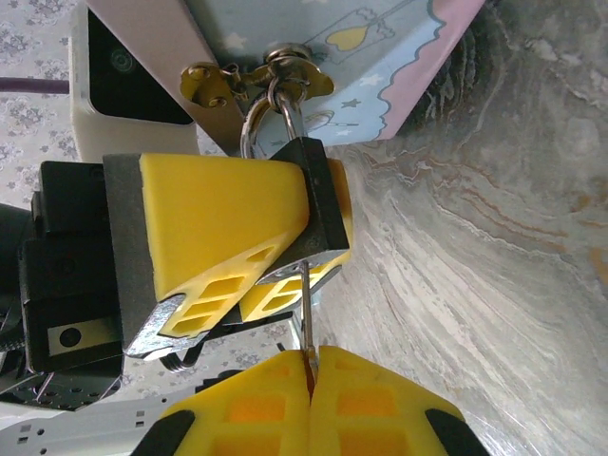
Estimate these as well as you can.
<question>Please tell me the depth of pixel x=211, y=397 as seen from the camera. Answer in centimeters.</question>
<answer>6.8 centimeters</answer>
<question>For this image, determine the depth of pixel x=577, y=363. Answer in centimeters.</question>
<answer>8.8 centimeters</answer>
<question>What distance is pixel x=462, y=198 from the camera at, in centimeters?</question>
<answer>12.7 centimeters</answer>
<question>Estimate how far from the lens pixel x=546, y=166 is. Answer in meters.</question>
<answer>0.091 meters</answer>
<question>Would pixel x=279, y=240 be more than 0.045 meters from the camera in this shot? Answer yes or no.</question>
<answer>yes</answer>
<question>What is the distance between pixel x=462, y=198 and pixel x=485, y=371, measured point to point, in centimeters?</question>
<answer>6.0 centimeters</answer>
